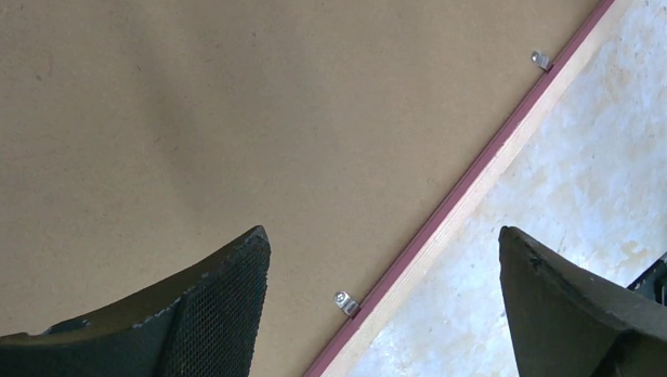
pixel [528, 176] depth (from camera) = 326 mm
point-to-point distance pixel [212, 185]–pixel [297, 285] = 73 mm
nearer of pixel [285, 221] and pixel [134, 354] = pixel [134, 354]
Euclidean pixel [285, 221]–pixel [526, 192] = 186 mm
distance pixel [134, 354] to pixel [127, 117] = 150 mm
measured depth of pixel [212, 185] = 224 mm
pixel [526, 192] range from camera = 329 mm
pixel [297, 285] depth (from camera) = 258 mm
